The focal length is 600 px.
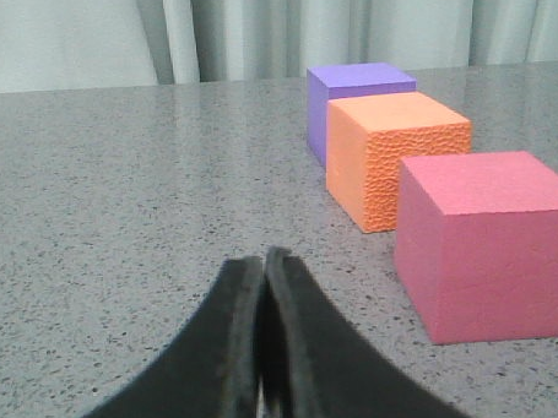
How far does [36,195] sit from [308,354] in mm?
344

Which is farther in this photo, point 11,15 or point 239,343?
point 11,15

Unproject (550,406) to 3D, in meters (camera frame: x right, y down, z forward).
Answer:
(0.094, 0.068, 0.221)

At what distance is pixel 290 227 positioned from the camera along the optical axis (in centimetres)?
34.1

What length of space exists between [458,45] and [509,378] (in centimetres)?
51.3

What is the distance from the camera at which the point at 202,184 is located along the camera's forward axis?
39.6 centimetres

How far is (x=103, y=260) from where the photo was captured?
0.31 meters

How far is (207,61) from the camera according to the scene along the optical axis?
65.9 cm

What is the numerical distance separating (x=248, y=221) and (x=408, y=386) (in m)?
0.28

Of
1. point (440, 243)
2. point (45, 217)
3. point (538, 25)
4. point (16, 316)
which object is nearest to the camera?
point (440, 243)

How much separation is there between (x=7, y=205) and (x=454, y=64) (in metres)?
0.51

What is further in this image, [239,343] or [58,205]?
[58,205]

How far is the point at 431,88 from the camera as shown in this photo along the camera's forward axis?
596mm

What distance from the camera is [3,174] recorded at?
0.42 m

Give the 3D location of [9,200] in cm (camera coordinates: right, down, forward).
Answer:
(-17.1, -0.6, 38.0)

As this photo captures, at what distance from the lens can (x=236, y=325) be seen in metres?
0.09

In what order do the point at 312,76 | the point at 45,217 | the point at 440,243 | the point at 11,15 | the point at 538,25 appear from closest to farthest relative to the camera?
1. the point at 440,243
2. the point at 45,217
3. the point at 312,76
4. the point at 11,15
5. the point at 538,25

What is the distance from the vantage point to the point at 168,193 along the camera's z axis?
1.263 ft

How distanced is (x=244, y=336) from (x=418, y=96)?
11.83 inches

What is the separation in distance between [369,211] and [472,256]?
9.9 centimetres

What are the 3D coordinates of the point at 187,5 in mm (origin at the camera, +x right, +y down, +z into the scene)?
(-95, -210, 606)

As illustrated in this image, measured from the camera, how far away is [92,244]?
327 millimetres

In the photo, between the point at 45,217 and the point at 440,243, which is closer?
the point at 440,243
